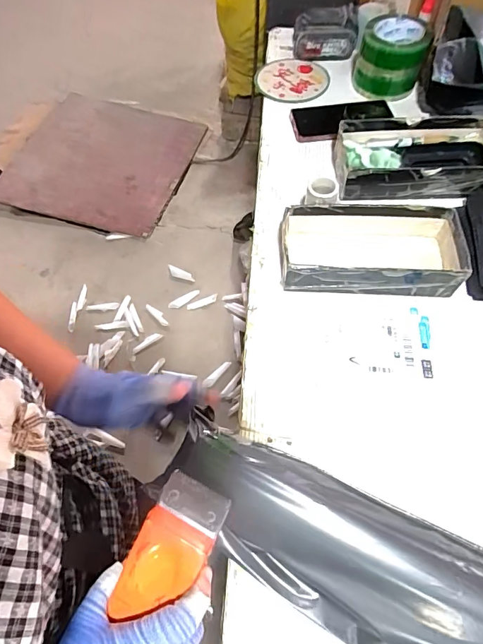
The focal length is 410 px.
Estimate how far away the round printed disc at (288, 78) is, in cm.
76.0
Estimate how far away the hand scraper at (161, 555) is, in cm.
33.3
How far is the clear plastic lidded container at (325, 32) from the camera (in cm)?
77.5
